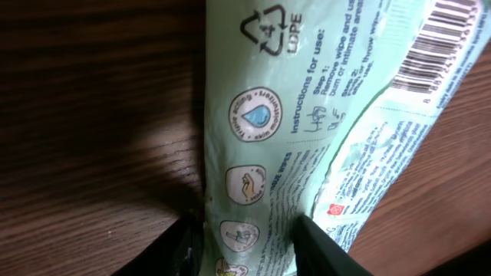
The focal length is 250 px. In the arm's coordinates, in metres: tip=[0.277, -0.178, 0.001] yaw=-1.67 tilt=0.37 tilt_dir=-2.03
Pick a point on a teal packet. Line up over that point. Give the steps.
Teal packet: at (336, 73)
Where the gripper would land: (243, 226)
Gap right in the picture ~ 0.025 m
Gap up in the picture ~ 0.059 m
Picture right, in the arm's axes = (cos(yaw), sin(yaw)) = (cos(-1.67), sin(-1.67)) = (-0.099, -0.995)
Picture up, in the arm's axes = (-sin(yaw), cos(yaw)) = (0.995, -0.099)
Move = gap right * picture right + gap up * picture up = 0.025 * (-0.099, -0.995) + 0.059 * (0.995, -0.099) = (0.056, -0.031) m
Target = tip + move = (0.277, -0.178) + (0.056, -0.031) = (0.333, -0.209) m
Length of the move = sqrt(0.056**2 + (-0.031)**2) = 0.064 m
Lined up before moving (within 0.02 m)? 0.064 >= 0.02, so no
